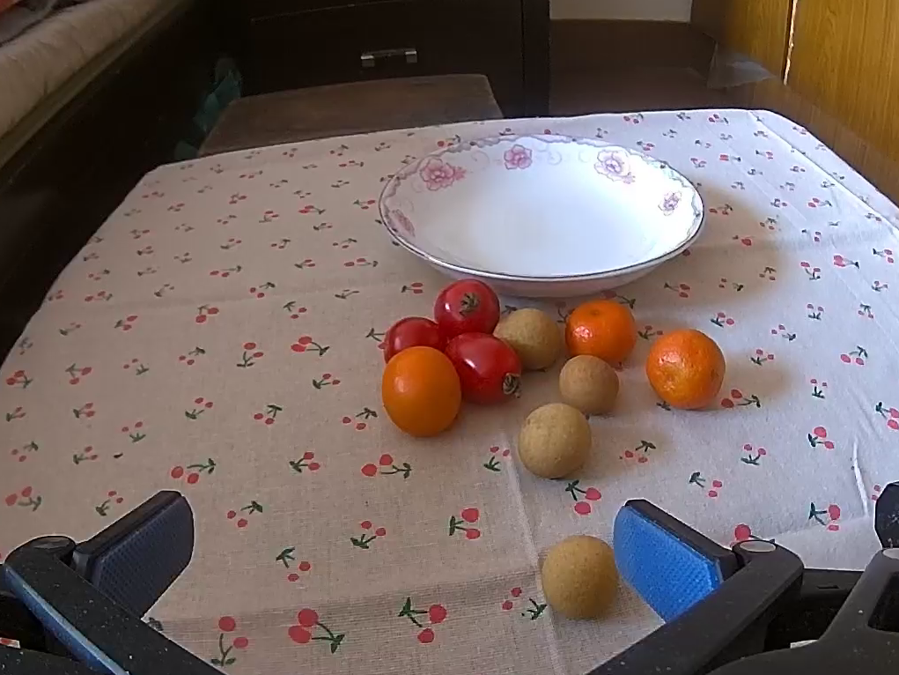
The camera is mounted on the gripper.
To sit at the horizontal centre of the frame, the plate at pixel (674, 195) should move left.
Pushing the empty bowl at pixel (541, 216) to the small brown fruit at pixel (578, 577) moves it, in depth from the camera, closer
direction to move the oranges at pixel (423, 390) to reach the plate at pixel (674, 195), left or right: right
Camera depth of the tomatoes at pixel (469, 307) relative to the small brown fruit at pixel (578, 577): farther.
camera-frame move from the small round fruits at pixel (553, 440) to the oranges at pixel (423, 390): 0.048 m to the left, 0.017 m up and 0.021 m forward
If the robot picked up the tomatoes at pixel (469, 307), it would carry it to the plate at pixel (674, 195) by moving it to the right in the frame.
